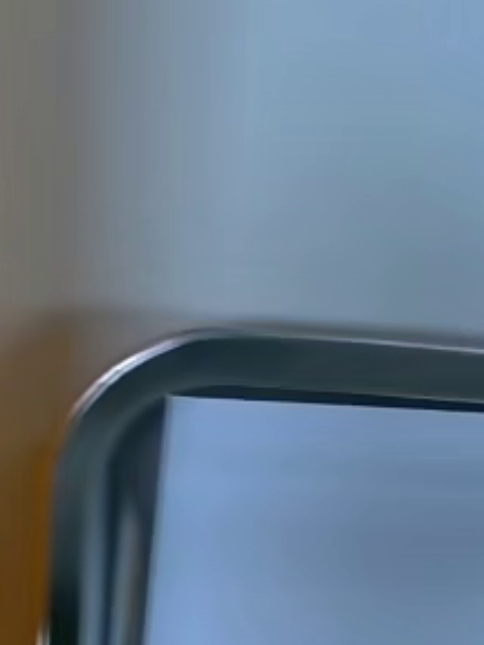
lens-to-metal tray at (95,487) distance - 19 centimetres
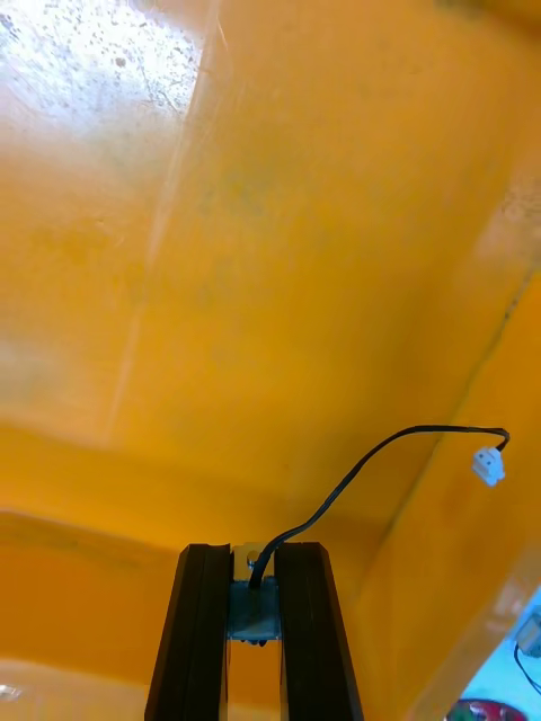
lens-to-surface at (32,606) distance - 19 centimetres
